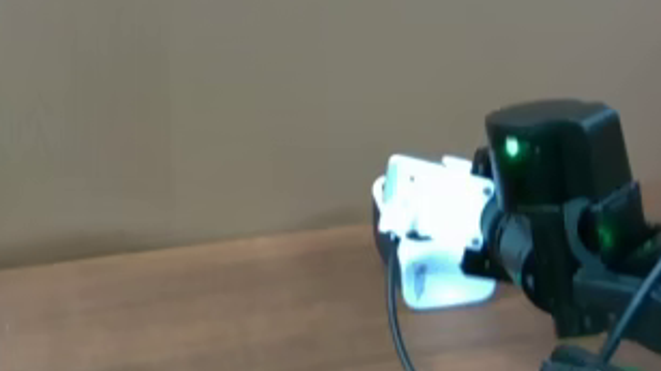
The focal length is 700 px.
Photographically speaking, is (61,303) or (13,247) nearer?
(61,303)

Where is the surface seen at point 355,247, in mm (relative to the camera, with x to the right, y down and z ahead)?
(23, 68, 792)

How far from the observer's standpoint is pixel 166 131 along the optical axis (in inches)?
28.95

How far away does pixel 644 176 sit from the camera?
0.91 m

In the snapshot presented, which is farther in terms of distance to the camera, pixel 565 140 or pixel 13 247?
pixel 13 247

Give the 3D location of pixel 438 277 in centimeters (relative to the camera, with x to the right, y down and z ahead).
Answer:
(9.4, 8.3, 67.6)

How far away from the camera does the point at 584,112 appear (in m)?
0.43

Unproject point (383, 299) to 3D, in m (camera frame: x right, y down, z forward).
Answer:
(0.047, 0.110, 0.709)

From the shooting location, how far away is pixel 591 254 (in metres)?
0.45

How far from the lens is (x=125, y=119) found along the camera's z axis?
0.72 metres

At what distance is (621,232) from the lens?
442mm

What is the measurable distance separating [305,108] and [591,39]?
1.033 ft

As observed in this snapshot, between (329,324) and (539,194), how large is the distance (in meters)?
0.29

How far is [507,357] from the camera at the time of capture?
0.64 m

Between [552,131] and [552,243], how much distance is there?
0.07m

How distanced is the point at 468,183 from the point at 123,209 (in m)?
0.40

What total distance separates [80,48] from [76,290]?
0.26 m

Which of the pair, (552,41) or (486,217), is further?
(552,41)

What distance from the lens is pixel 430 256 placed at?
667mm

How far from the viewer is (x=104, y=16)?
661 mm

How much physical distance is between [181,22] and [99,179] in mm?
199

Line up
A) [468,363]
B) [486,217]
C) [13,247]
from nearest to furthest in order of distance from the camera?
[486,217]
[468,363]
[13,247]

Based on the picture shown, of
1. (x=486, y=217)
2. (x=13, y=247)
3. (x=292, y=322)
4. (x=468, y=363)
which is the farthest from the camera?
(x=13, y=247)
